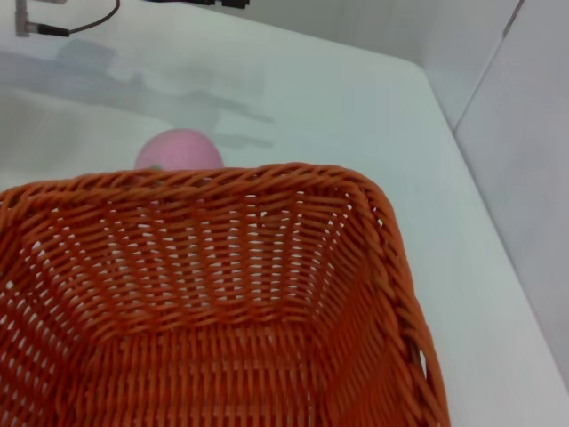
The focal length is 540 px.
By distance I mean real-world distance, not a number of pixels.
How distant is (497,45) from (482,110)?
0.227ft

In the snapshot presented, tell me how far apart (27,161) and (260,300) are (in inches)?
9.97

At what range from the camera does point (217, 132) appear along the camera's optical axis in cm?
57.2

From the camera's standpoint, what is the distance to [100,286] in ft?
1.102

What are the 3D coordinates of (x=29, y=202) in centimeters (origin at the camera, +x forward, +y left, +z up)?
(28.6, 13.7, 0.7)

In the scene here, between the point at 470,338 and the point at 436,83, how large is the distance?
1.377 feet

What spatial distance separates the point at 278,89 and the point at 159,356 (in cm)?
41.0

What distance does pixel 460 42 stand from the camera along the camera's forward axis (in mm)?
681

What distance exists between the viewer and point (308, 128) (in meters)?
0.618

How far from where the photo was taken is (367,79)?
746mm

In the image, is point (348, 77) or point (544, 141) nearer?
point (544, 141)

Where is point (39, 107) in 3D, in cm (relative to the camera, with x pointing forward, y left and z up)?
(53.4, 24.7, 10.6)

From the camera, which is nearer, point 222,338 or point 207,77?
point 222,338

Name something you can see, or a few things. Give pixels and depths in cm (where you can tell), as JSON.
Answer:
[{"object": "basket", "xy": [214, 311], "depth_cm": 37.1}, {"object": "peach", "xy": [179, 148]}]

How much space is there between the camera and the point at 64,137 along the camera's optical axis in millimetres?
510

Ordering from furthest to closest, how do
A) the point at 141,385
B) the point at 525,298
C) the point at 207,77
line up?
the point at 207,77, the point at 525,298, the point at 141,385

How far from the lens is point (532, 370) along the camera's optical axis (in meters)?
0.417

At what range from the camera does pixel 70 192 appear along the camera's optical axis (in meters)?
0.293
